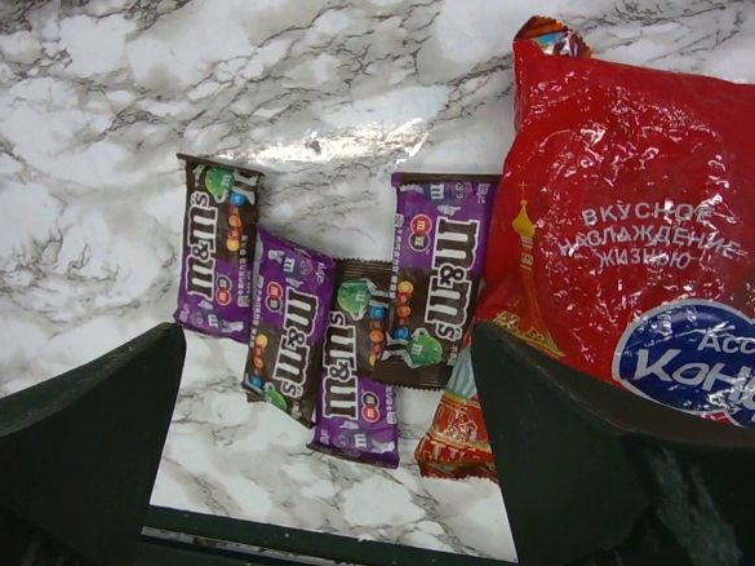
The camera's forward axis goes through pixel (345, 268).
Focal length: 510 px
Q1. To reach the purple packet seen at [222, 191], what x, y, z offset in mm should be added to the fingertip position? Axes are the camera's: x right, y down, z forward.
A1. (-72, -69, 173)

